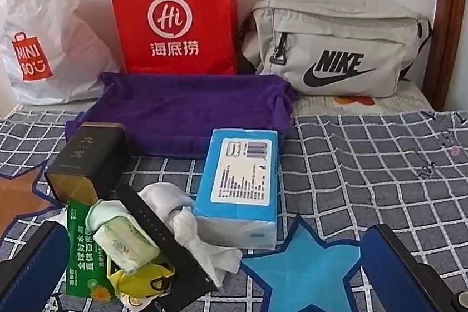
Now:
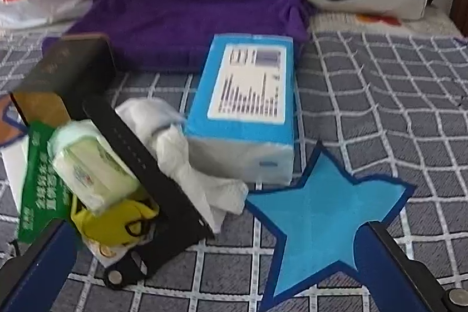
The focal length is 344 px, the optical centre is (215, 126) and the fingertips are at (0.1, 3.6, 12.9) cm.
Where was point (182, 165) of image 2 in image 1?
[192, 238]
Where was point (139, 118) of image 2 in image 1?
[158, 202]
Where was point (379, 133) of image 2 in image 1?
[347, 206]
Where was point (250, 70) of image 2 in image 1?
[242, 161]
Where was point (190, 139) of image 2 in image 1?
[197, 218]
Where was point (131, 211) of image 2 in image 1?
[154, 272]
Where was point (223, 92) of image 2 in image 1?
[222, 181]
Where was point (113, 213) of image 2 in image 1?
[141, 273]
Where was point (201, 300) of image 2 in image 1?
out of view
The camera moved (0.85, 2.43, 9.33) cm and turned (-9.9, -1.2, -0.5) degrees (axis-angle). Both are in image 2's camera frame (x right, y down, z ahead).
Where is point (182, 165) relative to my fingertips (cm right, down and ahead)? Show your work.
Match in image 1: (192, 238)
Lens distortion: small
Corrected for the turn = (192, 238) rotated by (9.9, 1.2, 0.5) degrees = (199, 175)
Parallax in x = 199 − 182 = 17 px
Pixels from centre = 199 − 215 = -16 px
Depth = (focal length × move right − pixels from centre × move ahead) ÷ parallax = (344 × 0.85 − (-16) × 9.33) ÷ 17 = (292.4 − (-149.28)) ÷ 17 = 441.68 ÷ 17 = 26.0 cm
Right of the camera = (x − centre x) × depth ÷ focal length = (182 − 215) × 26.0 ÷ 344 = -2.5 cm
Down from the camera = (y − centre y) × depth ÷ focal length = (165 − 126) × 26.0 ÷ 344 = 2.9 cm
Offset = (right, down, depth) − fingertips = (-2.5, 2.9, 26.0) − (0.1, 3.6, 12.9) = (-2.6, -0.7, 13.1) cm
Between the fingers? no
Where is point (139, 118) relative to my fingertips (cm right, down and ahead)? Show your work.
Match in image 1: (158, 202)
Lens distortion: small
Corrected for the turn = (158, 202) rotated by (9.9, 1.2, 0.5) degrees = (166, 141)
Parallax in x = 166 − 139 = 27 px
Pixels from centre = 166 − 215 = -49 px
Depth = (focal length × move right − pixels from centre × move ahead) ÷ parallax = (344 × 0.85 − (-49) × 9.33) ÷ 27 = (292.4 − (-457.17)) ÷ 27 = 749.57 ÷ 27 = 27.8 cm
Right of the camera ≈ -6.3 cm
Down from the camera ≈ -0.6 cm
Offset = (right, down, depth) − fingertips = (-6.3, -0.6, 27.8) − (0.1, 3.6, 12.9) = (-6.4, -4.2, 14.9) cm
Between the fingers? no
